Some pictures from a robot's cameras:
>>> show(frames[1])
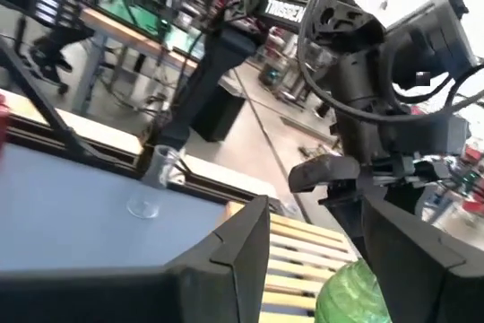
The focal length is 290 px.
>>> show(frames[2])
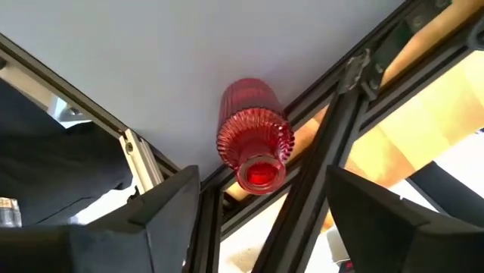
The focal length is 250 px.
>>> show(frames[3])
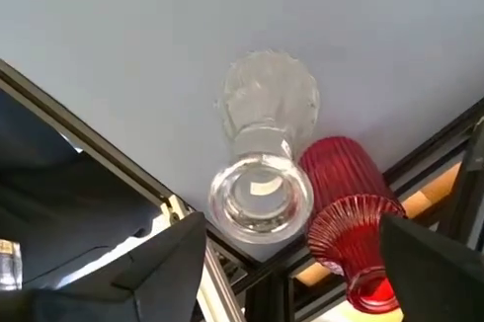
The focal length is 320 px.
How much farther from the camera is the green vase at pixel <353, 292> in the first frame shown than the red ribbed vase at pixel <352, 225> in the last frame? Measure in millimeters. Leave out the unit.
100
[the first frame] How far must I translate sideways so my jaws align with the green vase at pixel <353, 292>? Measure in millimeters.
53 right
